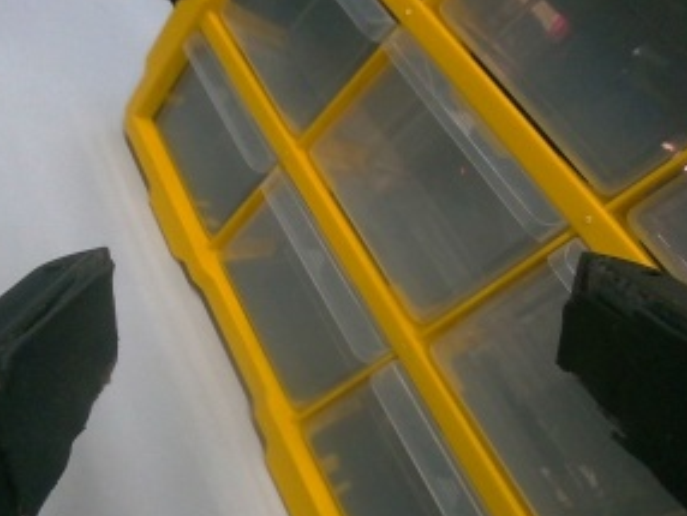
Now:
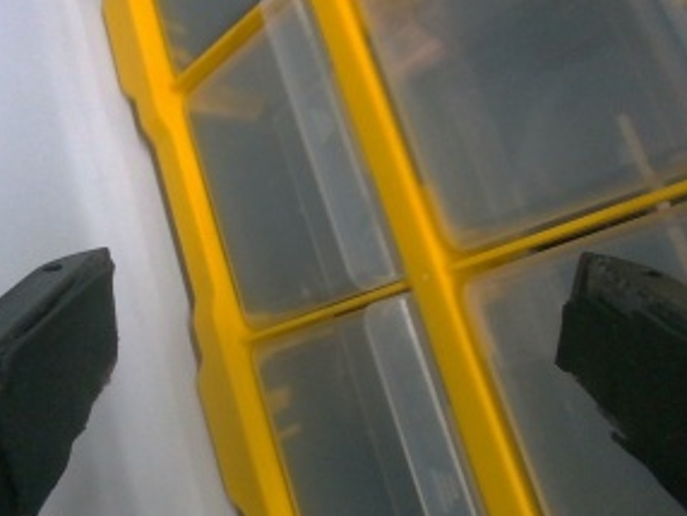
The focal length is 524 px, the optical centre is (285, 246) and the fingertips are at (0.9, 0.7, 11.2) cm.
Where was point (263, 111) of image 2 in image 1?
[275, 248]
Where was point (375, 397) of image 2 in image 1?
[393, 440]
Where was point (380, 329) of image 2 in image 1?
[383, 389]
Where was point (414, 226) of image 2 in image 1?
[390, 313]
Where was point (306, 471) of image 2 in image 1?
[360, 514]
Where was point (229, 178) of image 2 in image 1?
[261, 304]
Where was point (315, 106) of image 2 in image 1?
[309, 247]
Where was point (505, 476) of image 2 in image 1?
[487, 472]
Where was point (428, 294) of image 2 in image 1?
[409, 357]
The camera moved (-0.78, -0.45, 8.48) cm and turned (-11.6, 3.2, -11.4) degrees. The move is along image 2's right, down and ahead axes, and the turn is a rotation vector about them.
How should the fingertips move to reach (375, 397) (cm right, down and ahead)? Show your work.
Match in image 1: (393, 440)
Lens distortion: small
Without the rotation = (393, 440) rotated by (11.6, -3.2, 11.4) degrees = (330, 339)
Shift in y = 339 - 397 = -58 px
Pixels from centre = 339 - 246 = 93 px
Depth = (focal length * move down - pixels from centre * move ahead) / shift = (524 * (-0.45) - 93 * 8.48) / (-58) = (-235.8 - 788.64) / (-58) = -1024.44 / (-58) = 17.7 cm
Right of the camera = (x - centre x) * depth / focal length = (375 - 285) * 17.7 / 524 = 3.0 cm
Down from the camera = (y - centre y) * depth / focal length = (397 - 246) * 17.7 / 524 = 5.1 cm
From the fingertips = (right, down, depth) - fingertips = (3.0, 5.1, 17.7) - (0.9, 0.7, 11.2) = (2.1, 4.4, 6.5) cm
If I closed now, would that point be between the fingertips? no
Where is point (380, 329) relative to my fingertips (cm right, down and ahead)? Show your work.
Match in image 1: (383, 389)
Lens distortion: small
Without the rotation = (383, 389) rotated by (11.6, -3.2, 11.4) degrees = (332, 292)
Shift in x = 332 - 380 = -48 px
Pixels from centre = 332 - 285 = 47 px
Depth = (focal length * move right - pixels from centre * move ahead) / shift = (524 * (-0.78) - 47 * 8.48) / (-48) = (-408.72 - 398.56) / (-48) = -807.28 / (-48) = 16.8 cm
Right of the camera = (x - centre x) * depth / focal length = (380 - 285) * 16.8 / 524 = 3.0 cm
Down from the camera = (y - centre y) * depth / focal length = (329 - 246) * 16.8 / 524 = 2.7 cm
From the fingertips = (right, down, depth) - fingertips = (3.0, 2.7, 16.8) - (0.9, 0.7, 11.2) = (2.1, 2.0, 5.6) cm
If I closed now, would that point be between the fingertips? no
